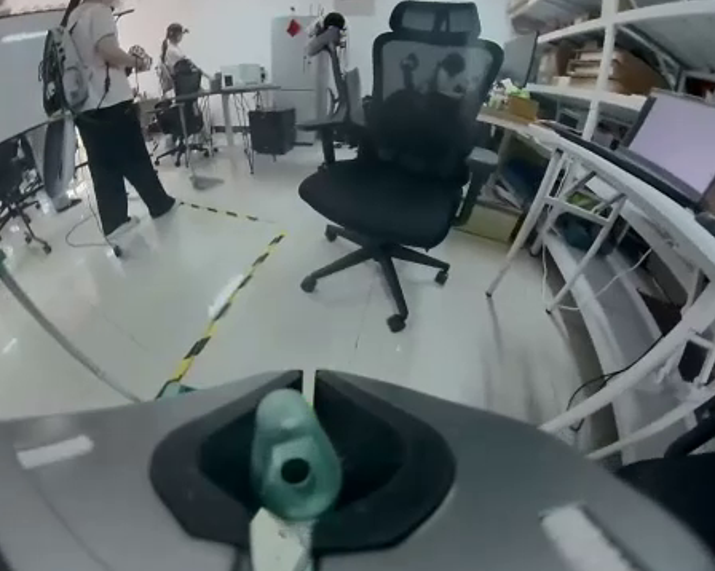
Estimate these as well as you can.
Depth to the spot at pixel <351, 94>, please. Answer in mm. No need to be exact. 1403
What distance separates the spot at pixel <460, 101> from the camera, in mm? No need to be exact. 747
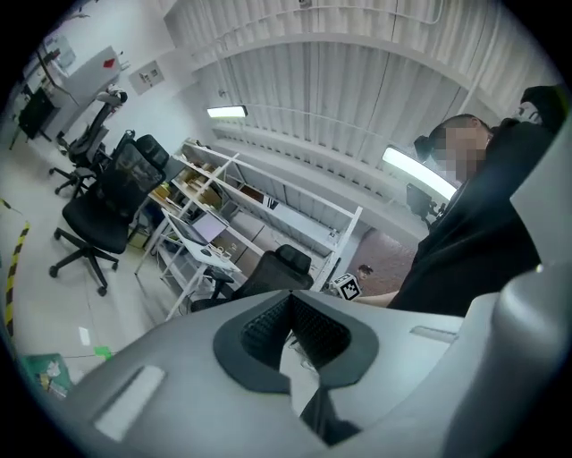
Depth to the spot at pixel <256, 133>, please. Answer in mm. No need to be exact. 2518
What distance separates the spot at pixel <303, 207> from the camera, in mm? No need to be exact. 2036
